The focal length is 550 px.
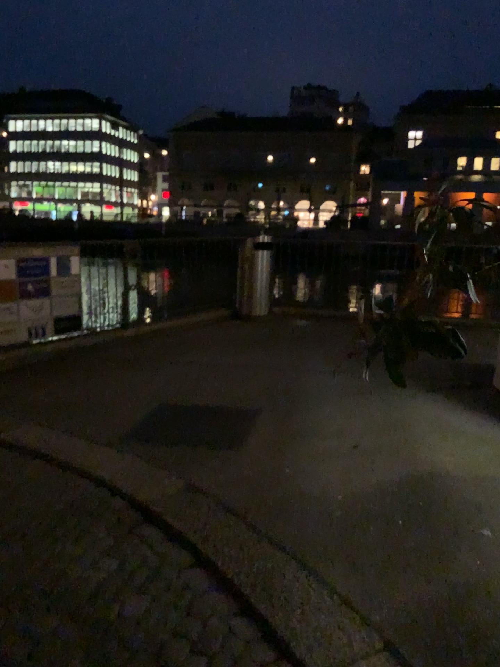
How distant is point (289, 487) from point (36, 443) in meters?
1.71

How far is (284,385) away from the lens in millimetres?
4812

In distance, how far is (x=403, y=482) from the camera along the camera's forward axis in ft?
9.88

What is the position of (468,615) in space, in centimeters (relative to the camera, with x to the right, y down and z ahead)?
(79, 103, 198)

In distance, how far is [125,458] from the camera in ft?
11.0

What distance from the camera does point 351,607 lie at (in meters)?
2.04

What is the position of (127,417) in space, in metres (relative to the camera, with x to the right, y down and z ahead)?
(-0.88, 0.66, 4.04)

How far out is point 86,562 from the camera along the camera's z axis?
2.32 meters

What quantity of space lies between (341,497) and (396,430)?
105cm

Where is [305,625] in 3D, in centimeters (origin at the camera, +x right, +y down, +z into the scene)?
(20, 105, 195)

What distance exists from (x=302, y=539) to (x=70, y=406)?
2414 millimetres

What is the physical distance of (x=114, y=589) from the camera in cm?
216

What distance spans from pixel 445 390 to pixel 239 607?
3.00m

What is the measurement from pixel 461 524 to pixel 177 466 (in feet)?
5.12

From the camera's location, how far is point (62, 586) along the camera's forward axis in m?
2.16

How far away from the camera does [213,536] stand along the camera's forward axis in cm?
253

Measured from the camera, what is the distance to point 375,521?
103 inches
